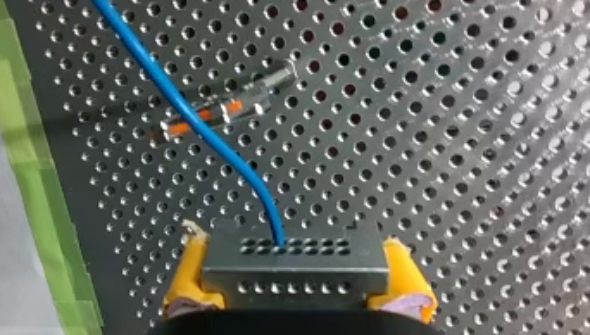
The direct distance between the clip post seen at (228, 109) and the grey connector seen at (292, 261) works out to 9.7 centimeters.
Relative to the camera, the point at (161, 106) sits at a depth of 37.7 centimeters.
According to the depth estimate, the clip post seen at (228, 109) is 19.6 centimeters from the camera.
